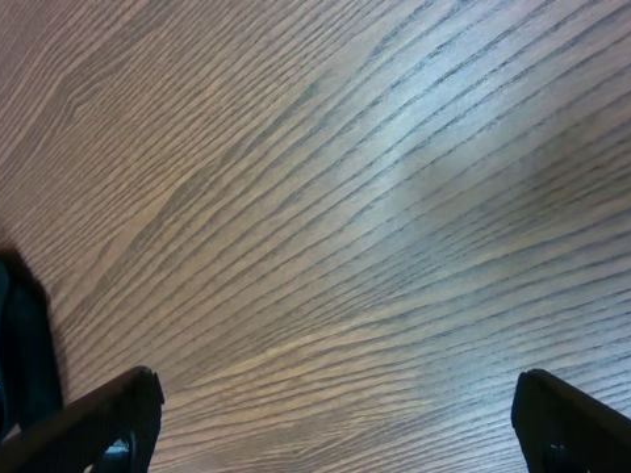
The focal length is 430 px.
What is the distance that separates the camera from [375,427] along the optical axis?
265mm

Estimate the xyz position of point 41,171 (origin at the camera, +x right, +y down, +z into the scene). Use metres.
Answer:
(-0.200, -0.048, 0.319)

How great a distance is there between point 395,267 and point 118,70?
0.207 m

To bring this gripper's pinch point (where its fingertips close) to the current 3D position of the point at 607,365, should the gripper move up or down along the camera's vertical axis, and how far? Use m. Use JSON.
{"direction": "down", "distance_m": 0.029}

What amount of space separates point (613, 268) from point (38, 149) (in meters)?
0.367

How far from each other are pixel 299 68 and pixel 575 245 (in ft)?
0.530

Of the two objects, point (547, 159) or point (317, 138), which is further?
point (317, 138)

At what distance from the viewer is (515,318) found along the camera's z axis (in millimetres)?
213

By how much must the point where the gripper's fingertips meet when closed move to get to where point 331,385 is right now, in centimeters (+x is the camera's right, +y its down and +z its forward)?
(0.6, 6.0, 17.5)

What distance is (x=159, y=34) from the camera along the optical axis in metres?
0.249

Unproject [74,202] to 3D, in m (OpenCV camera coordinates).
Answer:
(-0.174, -0.024, 0.315)

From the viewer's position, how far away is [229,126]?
248mm

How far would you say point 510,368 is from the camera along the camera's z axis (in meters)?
0.221

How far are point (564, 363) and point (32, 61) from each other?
0.375 m

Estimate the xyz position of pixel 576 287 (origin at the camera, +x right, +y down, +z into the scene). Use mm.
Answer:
(125, 24, 197)

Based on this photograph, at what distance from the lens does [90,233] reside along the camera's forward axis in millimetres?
317

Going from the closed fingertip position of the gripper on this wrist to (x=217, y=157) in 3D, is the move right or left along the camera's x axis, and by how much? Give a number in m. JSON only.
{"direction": "left", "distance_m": 0.062}

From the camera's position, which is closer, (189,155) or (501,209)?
(501,209)

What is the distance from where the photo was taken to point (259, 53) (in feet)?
0.749

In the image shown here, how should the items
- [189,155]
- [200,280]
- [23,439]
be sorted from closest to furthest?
[23,439] → [189,155] → [200,280]

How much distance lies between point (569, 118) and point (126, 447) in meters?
0.199

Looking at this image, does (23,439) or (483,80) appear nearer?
(23,439)

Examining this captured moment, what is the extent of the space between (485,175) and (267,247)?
13.1cm

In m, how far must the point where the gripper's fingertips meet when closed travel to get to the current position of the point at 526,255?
0.148

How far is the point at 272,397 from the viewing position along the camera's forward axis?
0.291 meters

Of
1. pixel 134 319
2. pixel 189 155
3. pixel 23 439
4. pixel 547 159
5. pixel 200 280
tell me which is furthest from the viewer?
pixel 134 319

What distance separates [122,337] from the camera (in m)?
0.334
